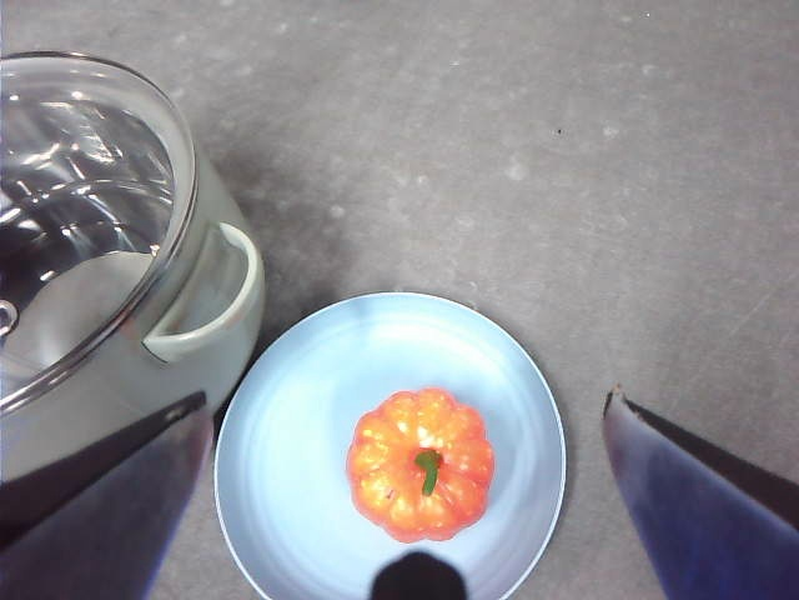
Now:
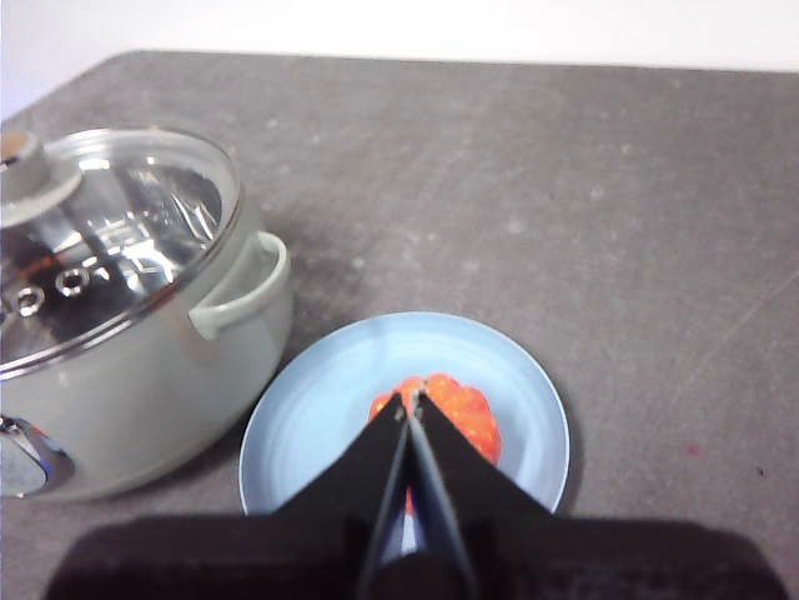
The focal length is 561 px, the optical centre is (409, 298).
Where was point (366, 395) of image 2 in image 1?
[348, 383]
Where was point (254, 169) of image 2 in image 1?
[208, 68]
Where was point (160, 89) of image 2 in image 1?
out of view
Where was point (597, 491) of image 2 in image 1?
[587, 506]
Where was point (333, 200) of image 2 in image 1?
[306, 120]
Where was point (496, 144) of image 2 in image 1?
[498, 51]
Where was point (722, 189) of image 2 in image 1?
[750, 135]
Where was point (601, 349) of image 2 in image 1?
[602, 337]
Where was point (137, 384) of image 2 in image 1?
[91, 425]
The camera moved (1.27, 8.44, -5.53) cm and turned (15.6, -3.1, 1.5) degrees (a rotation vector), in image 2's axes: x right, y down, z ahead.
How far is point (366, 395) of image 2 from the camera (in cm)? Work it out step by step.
Same point in image 1: (348, 383)
Lens distortion: small
Corrected for the turn = (348, 383) rotated by (-15.6, 3.1, -1.5) degrees = (379, 551)
Shift in y = 551 - 395 = 156 px
Pixels from centre = 551 - 298 = 253 px
Depth = (focal length * move down - pixels from centre * move ahead) / shift = (561 * 8.44 - 253 * (-5.53)) / 156 = (4734.84 - (-1399.09)) / 156 = 6133.93 / 156 = 39.3 cm
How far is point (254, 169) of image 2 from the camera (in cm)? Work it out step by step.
Same point in image 1: (208, 68)
Lens distortion: small
Corrected for the turn = (208, 68) rotated by (-15.6, 3.1, -1.5) degrees = (250, 239)
Shift in y = 239 - 169 = 70 px
Pixels from centre = 239 - 298 = -59 px
Depth = (focal length * move down - pixels from centre * move ahead) / shift = (561 * 8.44 - (-59) * (-5.53)) / 70 = (4734.84 - 326.27) / 70 = 4408.57 / 70 = 63.0 cm
